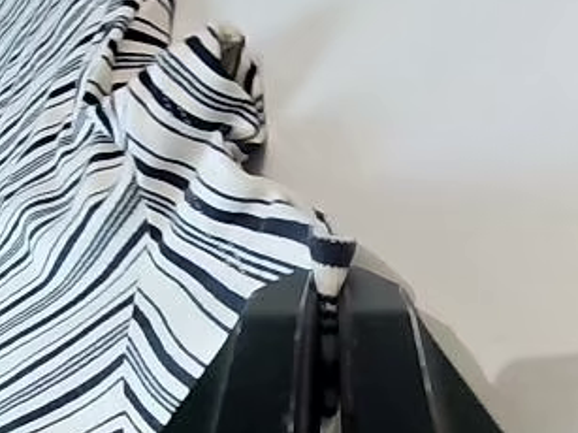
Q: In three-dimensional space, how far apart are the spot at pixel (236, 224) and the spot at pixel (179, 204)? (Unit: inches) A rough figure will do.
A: 1in
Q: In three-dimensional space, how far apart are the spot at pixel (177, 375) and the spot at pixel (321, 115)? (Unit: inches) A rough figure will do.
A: 3in
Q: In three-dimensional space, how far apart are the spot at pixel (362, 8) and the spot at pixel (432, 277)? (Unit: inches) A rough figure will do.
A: 3in
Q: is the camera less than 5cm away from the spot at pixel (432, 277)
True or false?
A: false
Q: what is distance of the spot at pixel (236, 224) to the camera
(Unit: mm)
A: 126mm
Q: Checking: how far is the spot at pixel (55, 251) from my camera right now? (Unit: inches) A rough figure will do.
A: 9in
